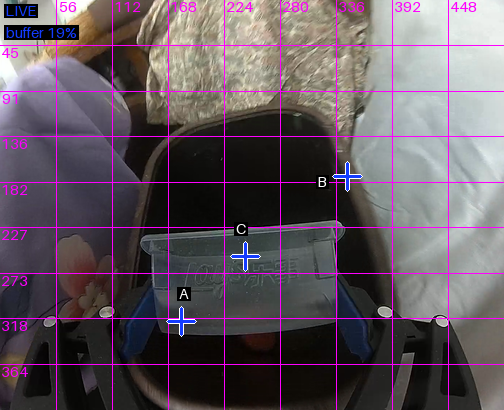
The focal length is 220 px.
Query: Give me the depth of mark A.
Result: Around 0.086 m
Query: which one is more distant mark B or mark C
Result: Mark B
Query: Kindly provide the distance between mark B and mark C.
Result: Around 0.108 m
